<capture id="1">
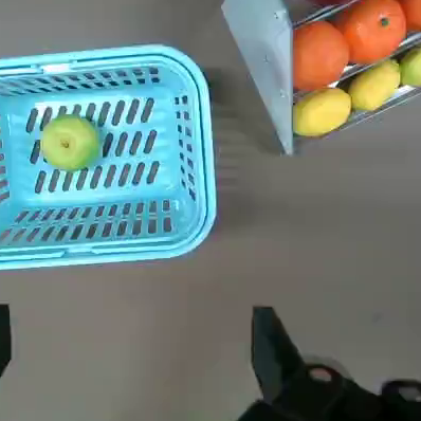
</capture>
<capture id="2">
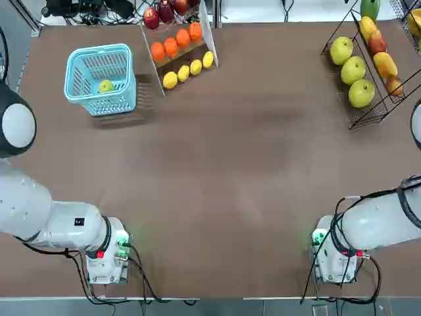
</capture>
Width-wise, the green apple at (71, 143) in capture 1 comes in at 77mm.
